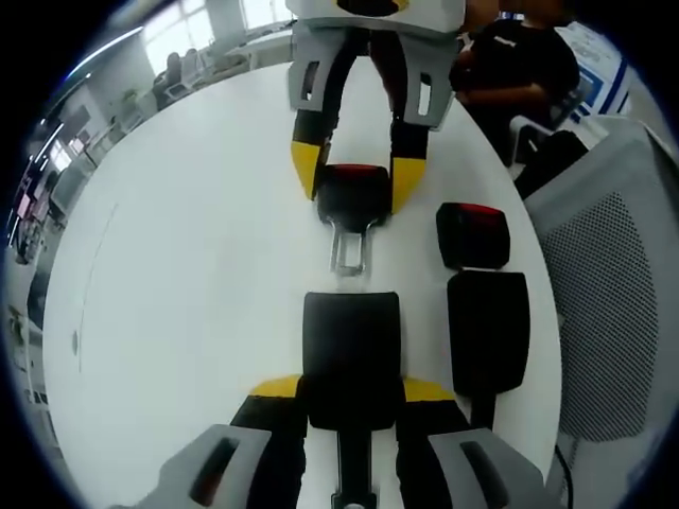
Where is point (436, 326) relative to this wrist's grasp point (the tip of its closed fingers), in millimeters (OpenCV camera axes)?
(54, -22, 18)

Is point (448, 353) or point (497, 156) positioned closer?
point (448, 353)

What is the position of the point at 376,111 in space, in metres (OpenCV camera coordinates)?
(0.035, -0.192, 0.225)

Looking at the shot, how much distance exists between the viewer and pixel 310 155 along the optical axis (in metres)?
0.13

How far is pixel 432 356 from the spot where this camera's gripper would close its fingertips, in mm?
51

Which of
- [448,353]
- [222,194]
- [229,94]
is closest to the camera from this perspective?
[448,353]

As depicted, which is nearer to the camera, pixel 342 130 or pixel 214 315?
pixel 214 315

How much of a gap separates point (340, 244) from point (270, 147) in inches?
5.54

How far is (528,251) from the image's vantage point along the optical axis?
0.504 ft

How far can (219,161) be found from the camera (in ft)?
0.65

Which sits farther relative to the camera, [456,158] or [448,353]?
[456,158]

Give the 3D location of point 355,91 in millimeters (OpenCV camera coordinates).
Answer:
(12, -254, 249)

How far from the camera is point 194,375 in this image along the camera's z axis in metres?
0.12

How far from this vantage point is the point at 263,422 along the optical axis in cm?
6.1

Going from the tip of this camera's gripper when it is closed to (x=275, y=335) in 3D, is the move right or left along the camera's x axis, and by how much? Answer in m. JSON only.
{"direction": "left", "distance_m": 0.049}

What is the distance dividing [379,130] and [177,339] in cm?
27.1

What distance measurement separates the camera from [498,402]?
11.1 centimetres

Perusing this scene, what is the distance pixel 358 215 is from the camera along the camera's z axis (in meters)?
0.15

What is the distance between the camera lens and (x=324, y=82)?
0.327ft

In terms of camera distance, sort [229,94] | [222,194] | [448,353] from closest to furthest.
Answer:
1. [448,353]
2. [222,194]
3. [229,94]

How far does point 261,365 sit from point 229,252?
0.283 ft

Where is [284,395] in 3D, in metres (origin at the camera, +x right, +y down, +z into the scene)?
(-0.026, 0.053, 0.081)

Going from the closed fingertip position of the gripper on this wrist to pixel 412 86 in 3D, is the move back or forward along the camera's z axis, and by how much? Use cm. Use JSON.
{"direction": "back", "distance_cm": 2.1}

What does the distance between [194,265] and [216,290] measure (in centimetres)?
3.4

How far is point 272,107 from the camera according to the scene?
0.24 metres

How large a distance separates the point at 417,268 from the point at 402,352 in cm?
5.7

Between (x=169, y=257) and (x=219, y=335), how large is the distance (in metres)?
0.09
